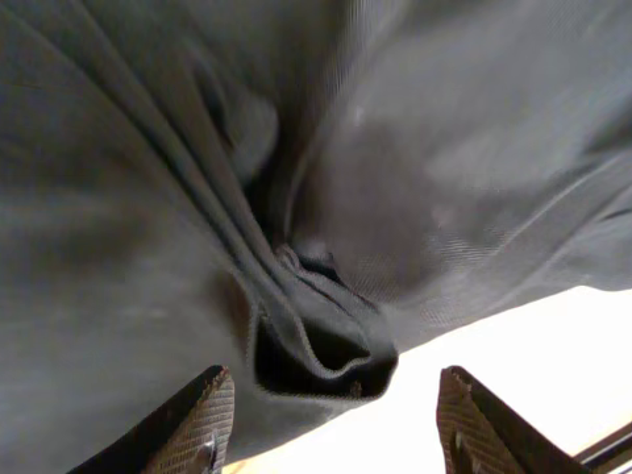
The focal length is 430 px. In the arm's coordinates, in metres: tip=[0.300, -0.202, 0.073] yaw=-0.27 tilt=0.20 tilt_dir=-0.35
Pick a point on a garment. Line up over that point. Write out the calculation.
Garment: at (254, 186)
Going straight down, the gripper lands at: (303, 271)
Error right in the image ~ -0.013 m
Error up in the image ~ 0.023 m
Image right, in the arm's axes = (cos(yaw), sin(yaw)) = (cos(-0.27), sin(-0.27)) = (0.964, -0.267)
Image up, in the arm's axes = (-sin(yaw), cos(yaw)) = (0.267, 0.964)
Move = error right * image right + error up * image up = -0.013 * (0.964, -0.267) + 0.023 * (0.267, 0.964) = (-0.006, 0.026) m
New position = tip + move = (0.300, -0.202) + (-0.006, 0.026) = (0.294, -0.176) m
Distance to move = sqrt((-0.006)**2 + 0.026**2) = 0.027 m
Lined up already (within 0.02 m)? 0.027 >= 0.02, so no
